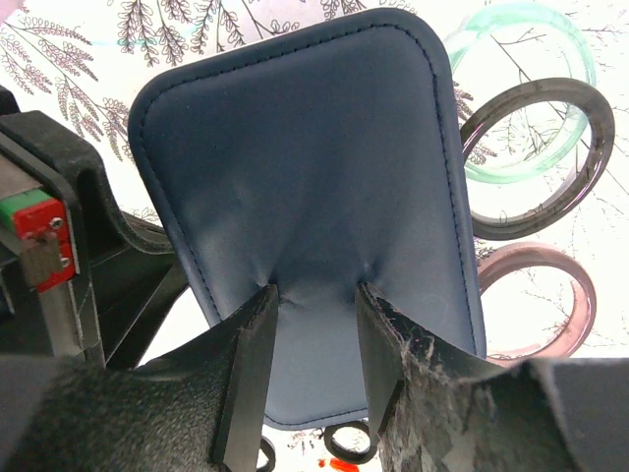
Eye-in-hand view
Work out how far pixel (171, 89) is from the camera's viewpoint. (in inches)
Around 4.6 in.
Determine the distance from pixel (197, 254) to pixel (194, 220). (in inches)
About 0.5 in.
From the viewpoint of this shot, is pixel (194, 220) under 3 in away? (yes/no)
no
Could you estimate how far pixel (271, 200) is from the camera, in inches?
That's 5.2 in.
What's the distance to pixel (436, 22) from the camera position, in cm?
It's roughly 15.7 cm from the lens.
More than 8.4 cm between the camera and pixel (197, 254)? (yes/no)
yes
